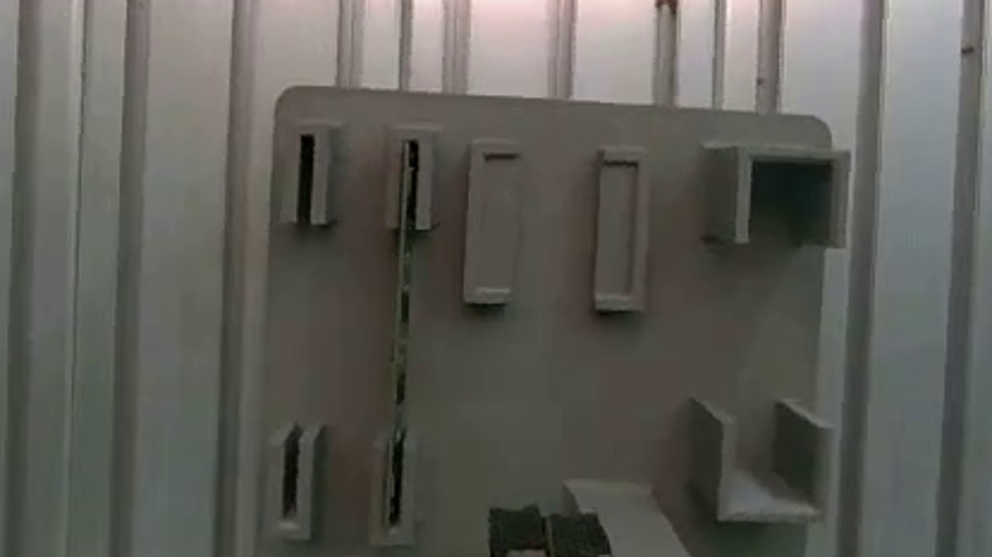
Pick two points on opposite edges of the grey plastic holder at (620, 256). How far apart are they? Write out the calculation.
Real span ≈ 20.5 cm
Edge pixels: (264, 356), (813, 385)
Apparent span = √((813 − 264)² + (385 − 356)²) = 550 px
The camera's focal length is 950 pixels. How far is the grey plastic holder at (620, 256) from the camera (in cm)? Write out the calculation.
Distance from the camera = focal length × real span ÷ apparent span = 950 × 20.5 ÷ 550 = 35.4 cm
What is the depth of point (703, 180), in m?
0.351
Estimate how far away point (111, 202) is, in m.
0.354
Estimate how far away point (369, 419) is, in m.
0.349
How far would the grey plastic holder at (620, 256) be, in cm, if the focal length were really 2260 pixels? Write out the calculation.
Distance from the camera = focal length × real span ÷ apparent span = 2260 × 20.5 ÷ 550 = 84.2 cm
